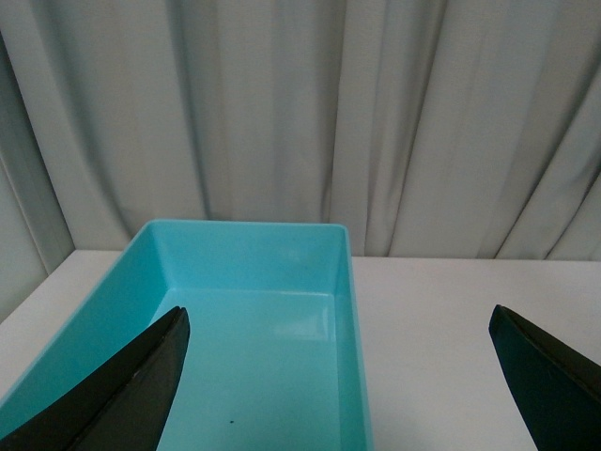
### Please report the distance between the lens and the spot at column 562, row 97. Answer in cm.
44.3 cm

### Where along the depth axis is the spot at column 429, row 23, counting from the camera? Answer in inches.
16.1 in

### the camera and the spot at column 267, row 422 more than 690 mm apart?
Nope

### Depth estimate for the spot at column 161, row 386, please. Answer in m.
0.084 m

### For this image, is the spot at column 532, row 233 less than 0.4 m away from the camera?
Nope

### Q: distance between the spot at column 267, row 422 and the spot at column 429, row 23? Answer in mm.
443 mm

